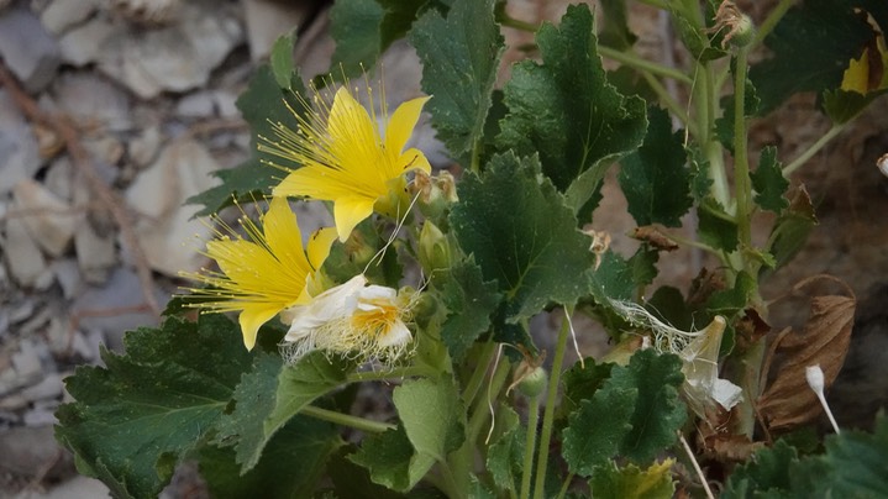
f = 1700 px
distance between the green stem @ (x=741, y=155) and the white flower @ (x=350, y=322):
6.4 in
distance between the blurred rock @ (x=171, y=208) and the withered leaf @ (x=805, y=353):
16.5 in
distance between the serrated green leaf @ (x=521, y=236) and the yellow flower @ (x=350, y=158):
2.9 in
